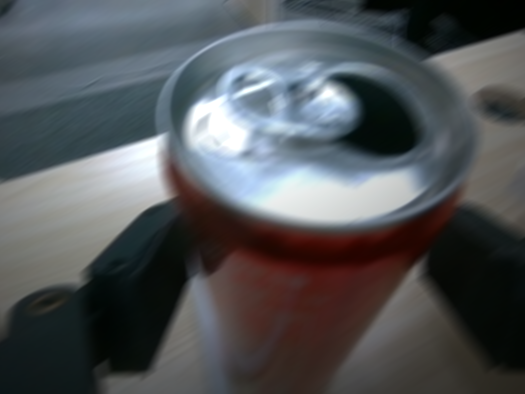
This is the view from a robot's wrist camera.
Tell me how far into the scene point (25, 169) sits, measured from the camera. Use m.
Close to 1.13 m.

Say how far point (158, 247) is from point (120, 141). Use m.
Around 1.23 m, point to point.

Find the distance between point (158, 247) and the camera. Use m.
Depth: 0.08 m.

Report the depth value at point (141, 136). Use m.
Point (141, 136) sits about 1.22 m away.

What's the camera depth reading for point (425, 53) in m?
1.38 m, roughly.

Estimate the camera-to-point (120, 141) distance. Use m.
It's about 1.20 m away.

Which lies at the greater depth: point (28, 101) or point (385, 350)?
I'd go with point (28, 101).

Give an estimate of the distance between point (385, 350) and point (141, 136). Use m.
Just about 1.18 m.

